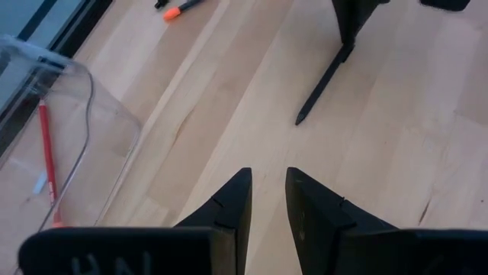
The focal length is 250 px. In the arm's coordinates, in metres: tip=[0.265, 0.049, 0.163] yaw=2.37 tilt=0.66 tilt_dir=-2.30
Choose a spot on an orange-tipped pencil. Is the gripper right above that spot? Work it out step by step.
Orange-tipped pencil: pixel (171, 14)
Spot straight below the gripper: (260, 205)
Gap right in the picture ≈ -0.117 m
Gap up in the picture ≈ 0.253 m
Picture right, in the arm's axes = (cos(yaw), sin(yaw)) = (cos(2.37), sin(2.37)) = (-0.717, 0.697)
Picture up, in the arm's axes = (-sin(yaw), cos(yaw)) = (-0.697, -0.717)
Move = gap right × picture right + gap up × picture up = -0.117 × (-0.717, 0.697) + 0.253 × (-0.697, -0.717) = (-0.092, -0.263) m
New position = tip + move = (0.265, 0.049) + (-0.092, -0.263) = (0.173, -0.214) m
Length of the move = √((-0.092)² + (-0.263)²) = 0.279 m
Lined up (within 0.02 m)? 0.279 ≥ 0.02, so no
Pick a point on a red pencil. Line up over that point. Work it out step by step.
Red pencil: pixel (43, 109)
Spot straight below the gripper: (260, 205)
Gap right in the picture ≈ -0.278 m
Gap up in the picture ≈ 0.118 m
Picture right, in the arm's axes = (cos(yaw), sin(yaw)) = (cos(2.37), sin(2.37)) = (-0.717, 0.697)
Picture up, in the arm's axes = (-sin(yaw), cos(yaw)) = (-0.697, -0.717)
Move = gap right × picture right + gap up × picture up = -0.278 × (-0.717, 0.697) + 0.118 × (-0.697, -0.717) = (0.117, -0.278) m
New position = tip + move = (0.265, 0.049) + (0.117, -0.278) = (0.382, -0.229) m
Length of the move = √(0.117² + (-0.278)²) = 0.302 m
Already lined up (within 0.02 m)? 0.302 ≥ 0.02, so no
